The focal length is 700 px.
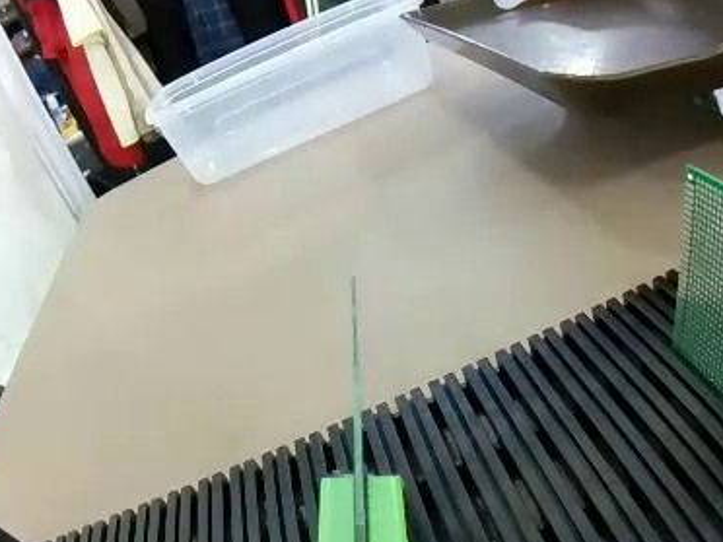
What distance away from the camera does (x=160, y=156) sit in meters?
2.088

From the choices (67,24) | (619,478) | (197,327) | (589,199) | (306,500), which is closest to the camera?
(619,478)

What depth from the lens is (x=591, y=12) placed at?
0.588 m

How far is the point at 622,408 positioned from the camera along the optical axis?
24.6cm

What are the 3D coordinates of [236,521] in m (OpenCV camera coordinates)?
(-0.050, 0.100, 0.265)

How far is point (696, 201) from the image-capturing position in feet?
0.740

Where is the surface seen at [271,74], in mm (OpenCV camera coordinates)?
(-93, -205, 707)

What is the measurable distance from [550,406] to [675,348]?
0.181 ft

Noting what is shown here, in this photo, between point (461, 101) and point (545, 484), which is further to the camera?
point (461, 101)

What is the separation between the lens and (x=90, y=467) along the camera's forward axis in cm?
37.3

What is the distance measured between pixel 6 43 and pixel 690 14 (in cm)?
215.6

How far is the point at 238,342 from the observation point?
43.5 cm

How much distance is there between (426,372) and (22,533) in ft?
0.789

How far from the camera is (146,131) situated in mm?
1970

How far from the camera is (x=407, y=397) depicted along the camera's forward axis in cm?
32.4

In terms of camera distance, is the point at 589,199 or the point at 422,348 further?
the point at 589,199

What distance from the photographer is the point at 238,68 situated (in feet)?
2.904

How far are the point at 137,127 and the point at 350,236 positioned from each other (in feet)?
5.399

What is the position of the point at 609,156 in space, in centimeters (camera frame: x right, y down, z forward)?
(17.2, -8.2, 46.5)

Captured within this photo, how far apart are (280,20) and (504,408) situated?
177.4cm

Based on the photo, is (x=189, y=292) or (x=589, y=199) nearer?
(x=589, y=199)

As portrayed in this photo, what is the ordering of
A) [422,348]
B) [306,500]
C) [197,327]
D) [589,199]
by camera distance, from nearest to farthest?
[306,500], [422,348], [589,199], [197,327]

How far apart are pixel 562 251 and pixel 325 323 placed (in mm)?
145
